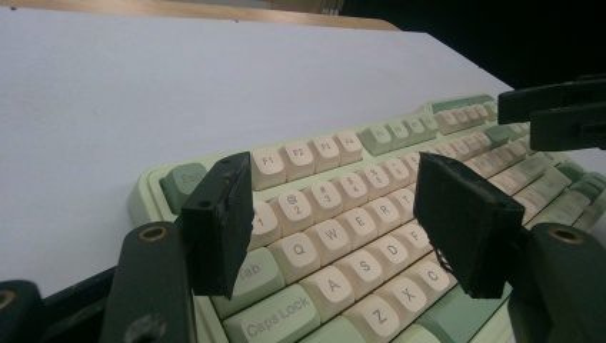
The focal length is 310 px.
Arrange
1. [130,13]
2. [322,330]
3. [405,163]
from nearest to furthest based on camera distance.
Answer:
[322,330], [405,163], [130,13]

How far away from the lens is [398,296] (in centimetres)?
12.8

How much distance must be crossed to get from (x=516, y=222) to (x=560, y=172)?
0.900ft

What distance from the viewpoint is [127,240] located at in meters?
0.07

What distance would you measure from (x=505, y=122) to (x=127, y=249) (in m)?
0.26

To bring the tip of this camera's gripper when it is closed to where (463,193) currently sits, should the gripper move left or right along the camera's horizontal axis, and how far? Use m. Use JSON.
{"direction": "right", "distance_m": 0.029}

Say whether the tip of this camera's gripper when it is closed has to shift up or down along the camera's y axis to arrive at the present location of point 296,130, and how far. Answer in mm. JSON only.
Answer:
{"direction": "up", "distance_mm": 34}

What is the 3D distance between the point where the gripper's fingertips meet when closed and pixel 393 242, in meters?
0.06

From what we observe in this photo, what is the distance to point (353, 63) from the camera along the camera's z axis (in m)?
0.37

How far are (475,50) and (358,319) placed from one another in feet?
3.40

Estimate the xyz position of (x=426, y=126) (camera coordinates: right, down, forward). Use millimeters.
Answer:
(91, -33, 228)

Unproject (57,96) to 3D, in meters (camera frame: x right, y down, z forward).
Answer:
(-0.155, -0.048, 0.195)

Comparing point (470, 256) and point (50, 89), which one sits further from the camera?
point (50, 89)

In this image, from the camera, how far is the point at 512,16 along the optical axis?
85.1 cm

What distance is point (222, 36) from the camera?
323 mm

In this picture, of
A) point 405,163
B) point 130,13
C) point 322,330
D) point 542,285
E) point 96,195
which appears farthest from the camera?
point 130,13

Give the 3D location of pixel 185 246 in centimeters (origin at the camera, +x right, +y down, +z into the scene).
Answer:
(-2.7, 1.7, 7.2)

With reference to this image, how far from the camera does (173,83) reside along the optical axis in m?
0.24

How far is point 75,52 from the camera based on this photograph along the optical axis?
0.766ft

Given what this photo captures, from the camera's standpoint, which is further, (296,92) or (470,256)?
(296,92)

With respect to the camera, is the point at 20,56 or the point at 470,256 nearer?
the point at 470,256

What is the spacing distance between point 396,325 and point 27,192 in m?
0.18

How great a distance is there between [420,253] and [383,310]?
0.137 feet

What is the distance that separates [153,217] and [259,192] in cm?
4.7

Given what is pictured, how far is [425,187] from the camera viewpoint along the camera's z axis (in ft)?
0.31

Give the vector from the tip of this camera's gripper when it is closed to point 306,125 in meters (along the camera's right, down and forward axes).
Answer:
(-0.007, -0.040, 0.142)

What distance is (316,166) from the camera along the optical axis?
169mm
